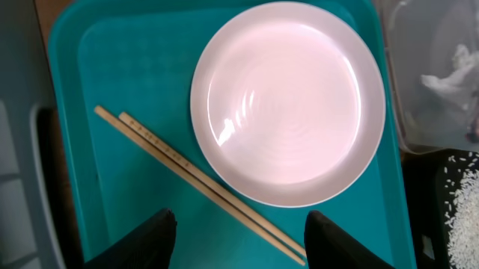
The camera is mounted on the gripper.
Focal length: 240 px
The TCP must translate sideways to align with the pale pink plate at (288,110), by 4.7 centimeters to the right.
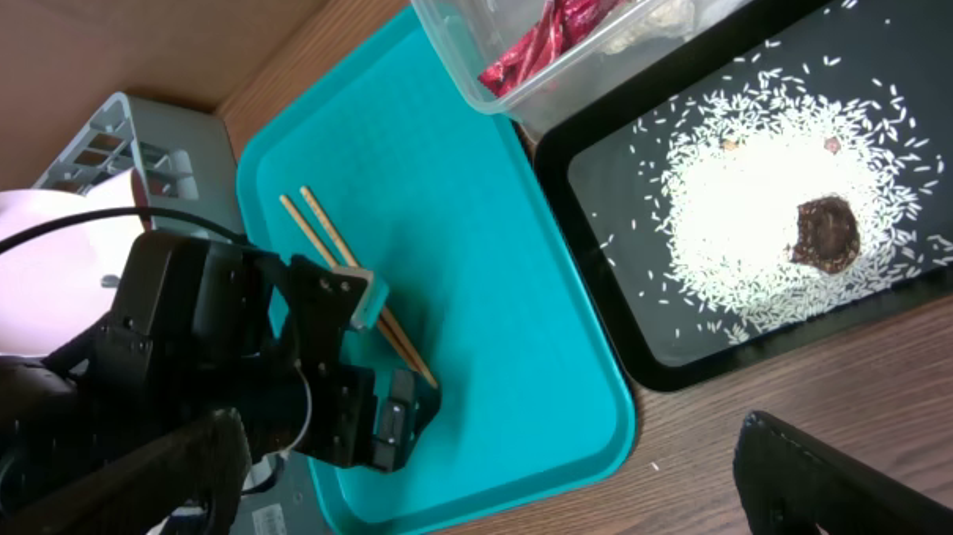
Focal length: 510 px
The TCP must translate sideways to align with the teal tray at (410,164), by 7.2 centimeters to the left.
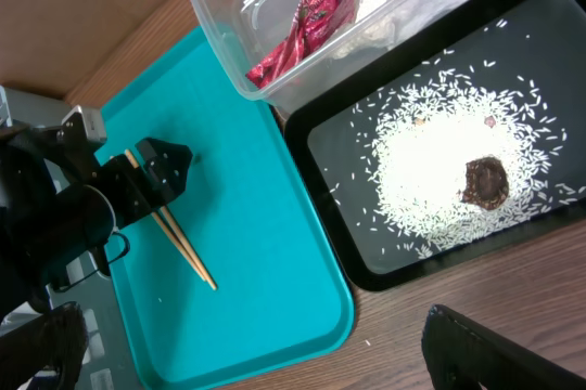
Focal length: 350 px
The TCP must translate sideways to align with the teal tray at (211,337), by 5.2 centimeters to the left.
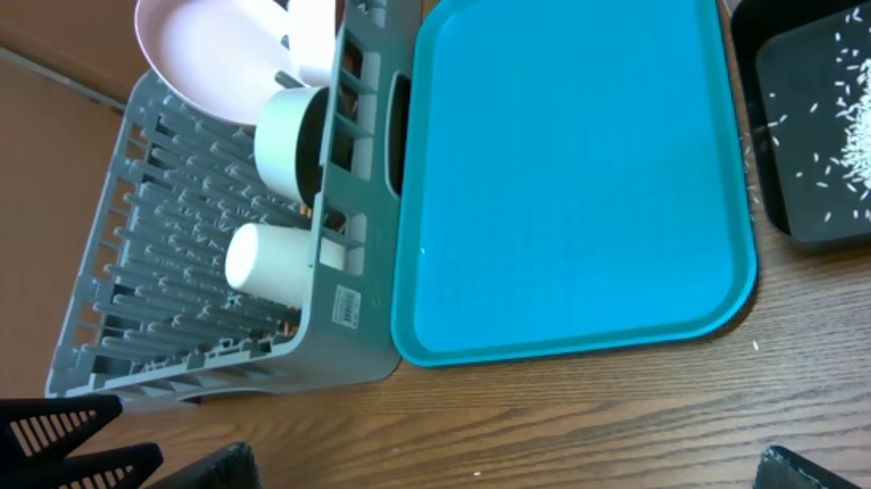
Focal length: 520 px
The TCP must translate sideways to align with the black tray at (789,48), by 19.6 centimeters to the right.
